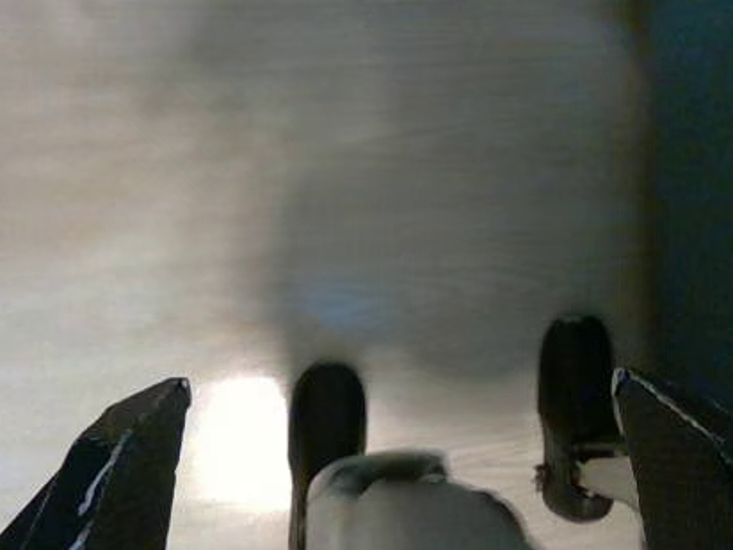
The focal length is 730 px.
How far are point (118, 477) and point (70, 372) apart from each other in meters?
0.57

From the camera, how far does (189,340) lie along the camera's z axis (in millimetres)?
616

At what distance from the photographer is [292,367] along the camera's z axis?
62.9 cm

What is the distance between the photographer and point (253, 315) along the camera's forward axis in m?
0.62

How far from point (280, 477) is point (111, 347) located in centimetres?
18.4

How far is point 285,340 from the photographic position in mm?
627

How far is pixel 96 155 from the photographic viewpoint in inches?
23.74

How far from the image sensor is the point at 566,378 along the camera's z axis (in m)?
0.62

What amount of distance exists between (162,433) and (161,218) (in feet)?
1.76

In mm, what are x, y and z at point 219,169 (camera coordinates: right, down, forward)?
(-126, -90, 619)

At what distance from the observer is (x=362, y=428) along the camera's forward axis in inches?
24.51

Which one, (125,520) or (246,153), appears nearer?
(125,520)

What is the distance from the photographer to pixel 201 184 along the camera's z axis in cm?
61.7

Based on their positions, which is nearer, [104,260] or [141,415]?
[141,415]

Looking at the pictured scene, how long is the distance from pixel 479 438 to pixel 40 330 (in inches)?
15.42

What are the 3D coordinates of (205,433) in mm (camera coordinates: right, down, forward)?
(-140, 137, 623)

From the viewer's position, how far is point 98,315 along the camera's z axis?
0.60 metres

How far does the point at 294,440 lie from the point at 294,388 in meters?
0.04

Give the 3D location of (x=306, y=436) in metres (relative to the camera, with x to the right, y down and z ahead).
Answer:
(-0.050, 0.134, 0.597)

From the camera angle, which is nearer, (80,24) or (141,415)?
(141,415)
